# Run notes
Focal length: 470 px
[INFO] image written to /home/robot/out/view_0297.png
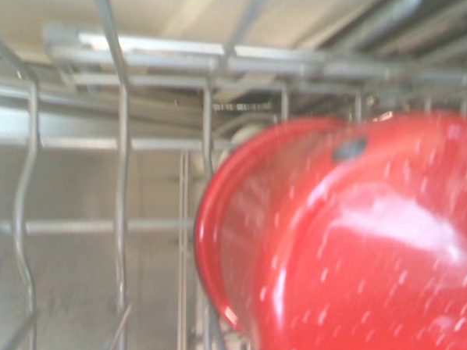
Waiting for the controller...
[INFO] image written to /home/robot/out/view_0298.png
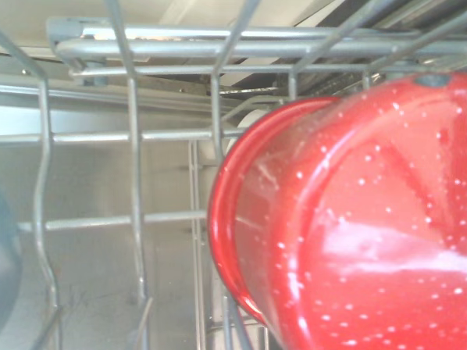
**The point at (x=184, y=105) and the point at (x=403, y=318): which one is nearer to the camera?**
the point at (x=403, y=318)

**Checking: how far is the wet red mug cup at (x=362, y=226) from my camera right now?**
0.108 metres

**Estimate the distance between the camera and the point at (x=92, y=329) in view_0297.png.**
0.431 metres

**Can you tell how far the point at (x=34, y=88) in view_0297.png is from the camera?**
0.188 metres

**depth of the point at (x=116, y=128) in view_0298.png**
0.436 metres

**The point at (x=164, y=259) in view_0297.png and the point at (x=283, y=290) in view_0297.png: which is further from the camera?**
the point at (x=164, y=259) in view_0297.png

